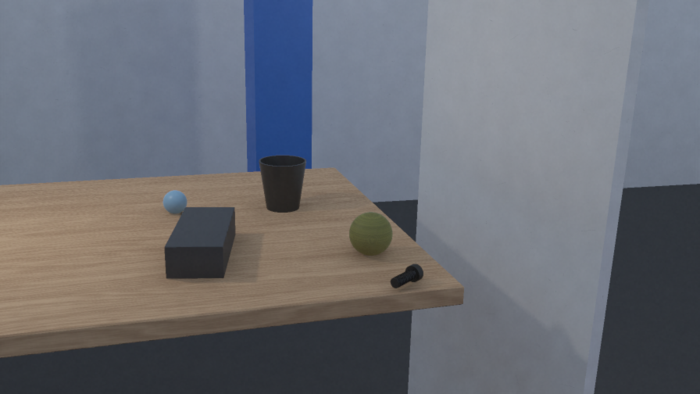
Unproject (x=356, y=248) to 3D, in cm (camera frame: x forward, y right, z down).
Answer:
(107.7, 1.0, 8.1)

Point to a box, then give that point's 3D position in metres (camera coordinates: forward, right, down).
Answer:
(201, 243), at (0.991, -0.213, 0.067)

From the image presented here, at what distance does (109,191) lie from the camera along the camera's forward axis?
4.575 ft

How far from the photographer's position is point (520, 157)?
48.80 inches

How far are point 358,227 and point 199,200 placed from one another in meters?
0.423

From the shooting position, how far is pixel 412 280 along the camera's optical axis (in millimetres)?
997

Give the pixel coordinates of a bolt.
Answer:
[408, 276]

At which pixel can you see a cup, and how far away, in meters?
(282, 181), 1.264 meters

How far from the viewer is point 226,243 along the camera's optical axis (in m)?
1.026

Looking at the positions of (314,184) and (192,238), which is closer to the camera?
(192,238)

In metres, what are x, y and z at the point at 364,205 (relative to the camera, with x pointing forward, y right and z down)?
(1.347, 0.028, 0.016)

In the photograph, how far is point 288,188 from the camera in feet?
4.174

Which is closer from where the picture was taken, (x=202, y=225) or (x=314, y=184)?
(x=202, y=225)

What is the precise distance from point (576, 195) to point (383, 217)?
305 mm

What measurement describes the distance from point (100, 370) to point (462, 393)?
146.8 centimetres

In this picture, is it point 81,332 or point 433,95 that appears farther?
point 433,95

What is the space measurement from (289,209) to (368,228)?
0.275 meters

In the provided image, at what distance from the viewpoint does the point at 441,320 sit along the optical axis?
1.632 metres

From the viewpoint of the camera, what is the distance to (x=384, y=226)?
1.066 metres

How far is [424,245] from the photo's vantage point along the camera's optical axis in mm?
1701

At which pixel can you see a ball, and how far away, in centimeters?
(175, 202), 124.7 centimeters
